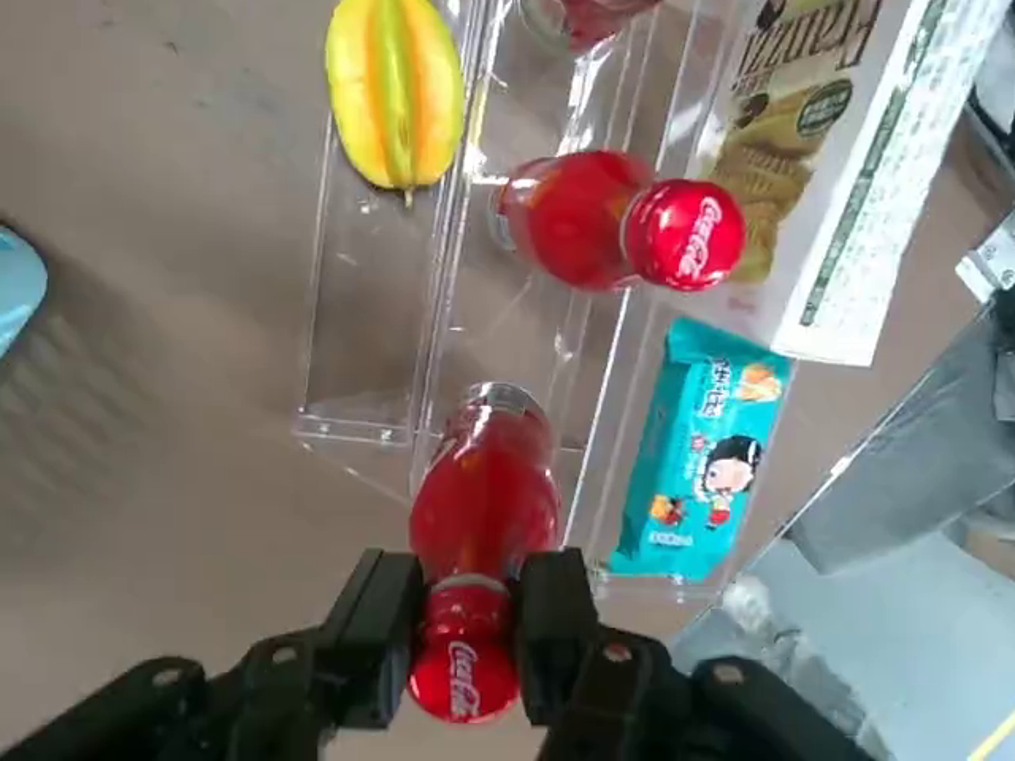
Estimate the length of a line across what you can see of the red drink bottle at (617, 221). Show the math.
Actual size ≈ 4.4 cm
Edge pixels: (617, 286), (619, 153)
Apparent size = √((619 - 617)² + (286 - 153)²) = 133 px
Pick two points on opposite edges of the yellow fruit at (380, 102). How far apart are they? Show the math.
Actual size ≈ 6.8 cm
Edge pixels: (332, 102), (462, 102)
Apparent size = 462 - 332 = 130 px
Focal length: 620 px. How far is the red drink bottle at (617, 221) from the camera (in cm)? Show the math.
Distance = focal length · actual size / apparent size = 620 · 4.4 / 133 = 20.5 cm
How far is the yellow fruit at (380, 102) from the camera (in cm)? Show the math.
Distance = focal length · actual size / apparent size = 620 · 6.8 / 130 = 32.4 cm
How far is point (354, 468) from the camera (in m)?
0.431
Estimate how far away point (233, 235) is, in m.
0.372
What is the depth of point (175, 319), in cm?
38.0
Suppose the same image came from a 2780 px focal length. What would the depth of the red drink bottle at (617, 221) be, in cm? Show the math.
Distance = focal length · actual size / apparent size = 2780 · 4.4 / 133 = 92.0 cm
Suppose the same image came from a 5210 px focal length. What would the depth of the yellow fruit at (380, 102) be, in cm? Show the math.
Distance = focal length · actual size / apparent size = 5210 · 6.8 / 130 = 272.5 cm
